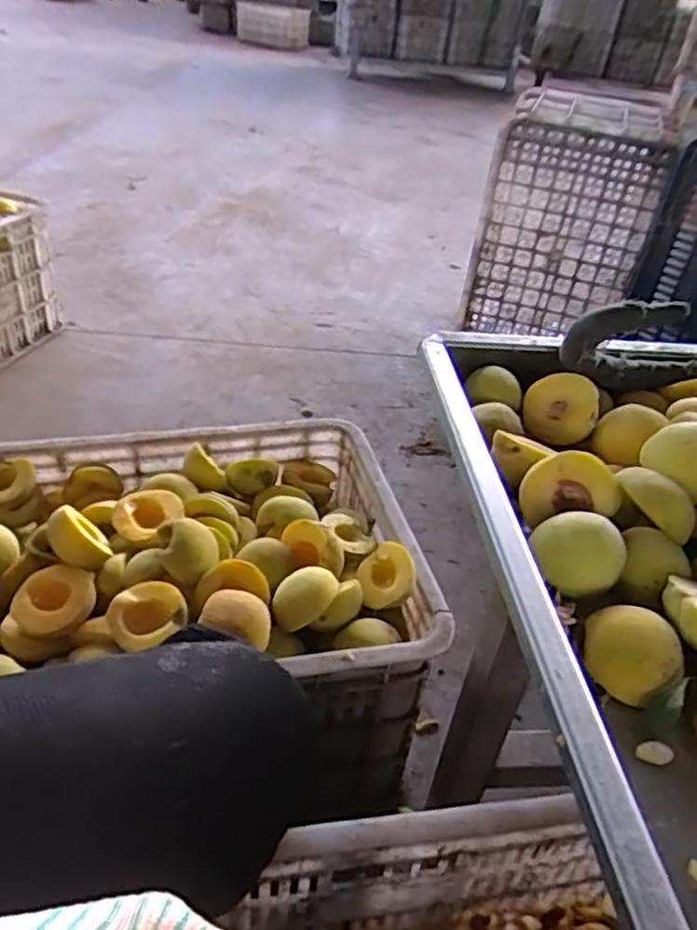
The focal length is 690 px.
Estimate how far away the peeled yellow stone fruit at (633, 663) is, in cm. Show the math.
Edges: (634, 606), (635, 708)
Physical size ≈ 6.4 cm
Size in pixels = √((635 − 634)² + (708 − 606)²) = 102 px
Distance from the camera = focal length × physical size / size in pixels = 690 × 6.4 / 102 = 43.3 cm
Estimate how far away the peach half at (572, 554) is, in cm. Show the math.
Edges: (531, 550), (627, 550)
Physical size ≈ 6.5 cm
Size in pixels = 627 − 531 = 96 px
Distance from the camera = focal length × physical size / size in pixels = 690 × 6.5 / 96 = 46.7 cm
